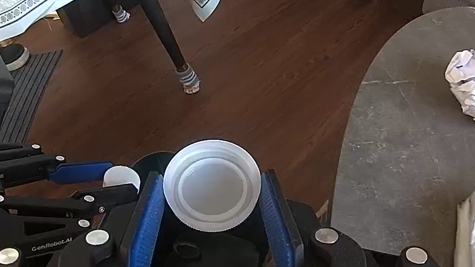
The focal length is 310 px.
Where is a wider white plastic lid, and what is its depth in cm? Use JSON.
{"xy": [211, 192], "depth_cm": 12.6}
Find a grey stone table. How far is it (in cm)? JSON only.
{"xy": [413, 121], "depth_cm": 15.8}
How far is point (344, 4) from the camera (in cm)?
115.1
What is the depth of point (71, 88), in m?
0.993
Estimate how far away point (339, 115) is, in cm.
79.5
